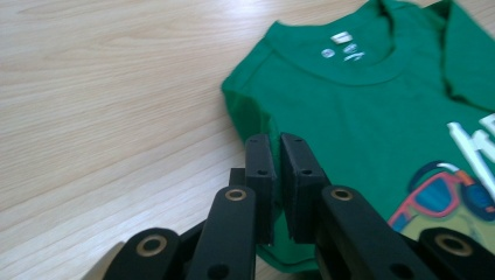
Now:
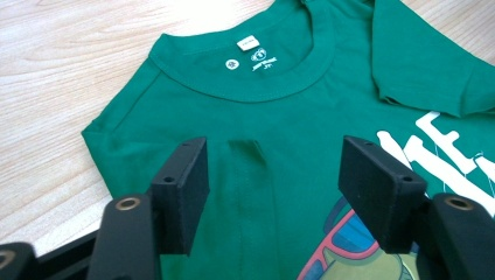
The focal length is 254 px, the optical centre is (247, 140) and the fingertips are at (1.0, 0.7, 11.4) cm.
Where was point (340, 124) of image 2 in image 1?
[417, 112]
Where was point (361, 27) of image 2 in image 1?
[434, 36]
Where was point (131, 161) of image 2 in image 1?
[255, 114]
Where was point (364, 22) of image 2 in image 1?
[437, 33]
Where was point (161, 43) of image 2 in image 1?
[274, 29]
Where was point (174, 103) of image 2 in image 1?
[285, 76]
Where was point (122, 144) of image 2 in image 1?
[248, 99]
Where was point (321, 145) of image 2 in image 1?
[403, 126]
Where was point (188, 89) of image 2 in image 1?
[295, 67]
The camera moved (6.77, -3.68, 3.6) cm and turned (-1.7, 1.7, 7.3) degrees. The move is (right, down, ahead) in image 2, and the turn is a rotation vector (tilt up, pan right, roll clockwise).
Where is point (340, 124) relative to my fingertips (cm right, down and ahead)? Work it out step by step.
In image 1: (417, 112)
Lens distortion: small
Without the rotation = (417, 112) rotated by (1.7, -1.7, -7.3) degrees = (402, 84)
Shift in x = 402 - 340 = 62 px
Pixels from centre = 402 - 247 = 155 px
Depth = (focal length * move right - pixels from centre * move ahead) / shift = (254 * 6.77 - 155 * 3.6) / 62 = (1719.58 - 558) / 62 = 1161.58 / 62 = 18.7 cm
Right of the camera = (x - centre x) * depth / focal length = (340 - 247) * 18.7 / 254 = 6.8 cm
Down from the camera = (y - centre y) * depth / focal length = (124 - 140) * 18.7 / 254 = -1.2 cm
From the fingertips = (right, down, depth) - fingertips = (6.8, -1.2, 18.7) - (1.0, 0.7, 11.4) = (5.8, -1.9, 7.3) cm
Is that point where the fingertips would close? no
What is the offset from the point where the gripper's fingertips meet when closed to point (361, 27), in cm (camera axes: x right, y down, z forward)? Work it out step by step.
In image 1: (434, 36)
Lens distortion: small
Without the rotation = (434, 36) rotated by (1.7, -1.7, -7.3) degrees = (410, 7)
Shift in x = 410 - 361 = 49 px
Pixels from centre = 410 - 247 = 163 px
Depth = (focal length * move right - pixels from centre * move ahead) / shift = (254 * 6.77 - 163 * 3.6) / 49 = (1719.58 - 586.8) / 49 = 1132.78 / 49 = 23.1 cm
Right of the camera = (x - centre x) * depth / focal length = (361 - 247) * 23.1 / 254 = 10.4 cm
Down from the camera = (y - centre y) * depth / focal length = (27 - 140) * 23.1 / 254 = -10.3 cm
From the fingertips = (right, down, depth) - fingertips = (10.4, -10.3, 23.1) - (1.0, 0.7, 11.4) = (9.4, -11.0, 11.7) cm
Is that point where the fingertips would close? no
